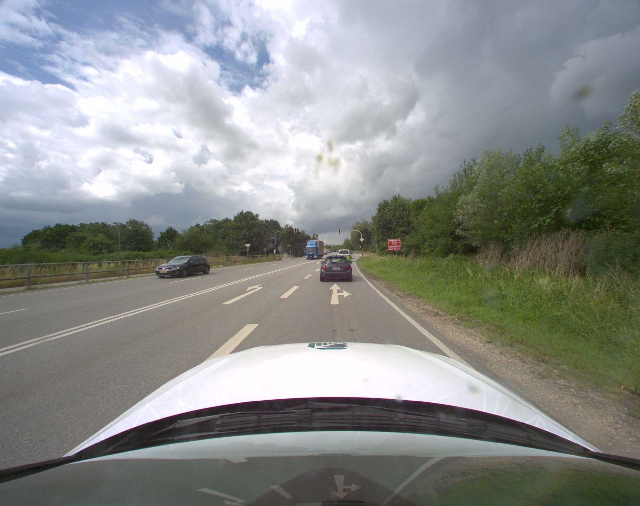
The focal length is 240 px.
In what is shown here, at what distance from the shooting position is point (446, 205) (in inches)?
753

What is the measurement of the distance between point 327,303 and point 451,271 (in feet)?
21.7

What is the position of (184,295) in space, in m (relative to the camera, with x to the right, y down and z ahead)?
(-5.21, 1.62, 8.91)

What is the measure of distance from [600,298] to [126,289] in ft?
51.7

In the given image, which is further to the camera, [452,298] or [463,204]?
[463,204]

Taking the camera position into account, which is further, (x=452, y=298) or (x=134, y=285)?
(x=134, y=285)

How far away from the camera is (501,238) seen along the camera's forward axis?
12.8 metres

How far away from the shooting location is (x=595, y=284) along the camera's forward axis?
6728 mm

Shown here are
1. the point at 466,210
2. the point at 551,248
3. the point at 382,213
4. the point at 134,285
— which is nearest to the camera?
the point at 551,248

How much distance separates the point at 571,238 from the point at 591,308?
6077mm

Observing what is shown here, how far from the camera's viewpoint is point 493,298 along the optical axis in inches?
262

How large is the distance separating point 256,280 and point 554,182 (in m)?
13.7

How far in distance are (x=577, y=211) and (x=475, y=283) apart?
528 cm

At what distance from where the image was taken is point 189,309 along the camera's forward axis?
6.62 meters

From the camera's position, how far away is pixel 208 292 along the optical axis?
31.1ft

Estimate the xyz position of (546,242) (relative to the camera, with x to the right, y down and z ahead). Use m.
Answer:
(8.99, -0.37, 9.69)

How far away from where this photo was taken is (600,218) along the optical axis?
8002mm

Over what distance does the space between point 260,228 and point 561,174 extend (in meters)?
45.8

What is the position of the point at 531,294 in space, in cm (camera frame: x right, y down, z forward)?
(518, 105, 600)

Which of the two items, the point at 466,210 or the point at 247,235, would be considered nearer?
the point at 466,210

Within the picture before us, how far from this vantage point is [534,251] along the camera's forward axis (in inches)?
371

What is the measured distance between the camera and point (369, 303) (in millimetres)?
7289

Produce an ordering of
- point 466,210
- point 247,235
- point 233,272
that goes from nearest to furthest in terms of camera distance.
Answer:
point 466,210 < point 233,272 < point 247,235
